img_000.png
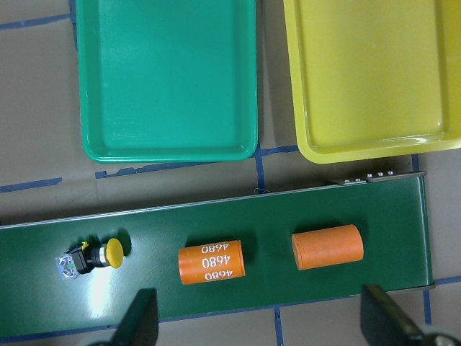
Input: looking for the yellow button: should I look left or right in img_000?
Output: left
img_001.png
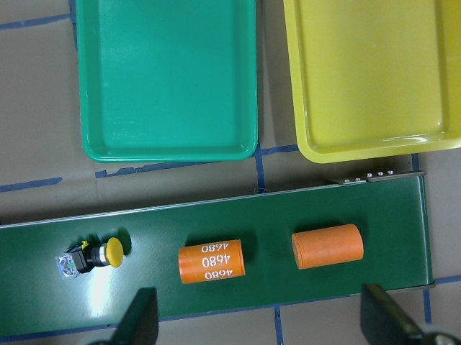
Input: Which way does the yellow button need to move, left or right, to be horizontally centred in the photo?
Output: right
